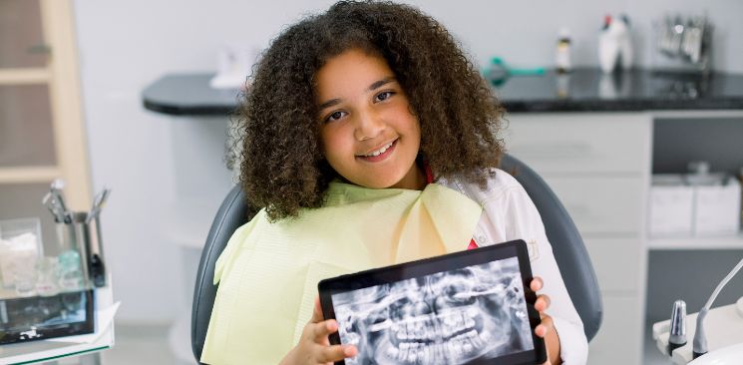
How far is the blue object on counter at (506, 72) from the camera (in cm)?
293.4
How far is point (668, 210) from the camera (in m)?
2.688
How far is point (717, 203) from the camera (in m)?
2.678
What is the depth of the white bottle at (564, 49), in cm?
293.2
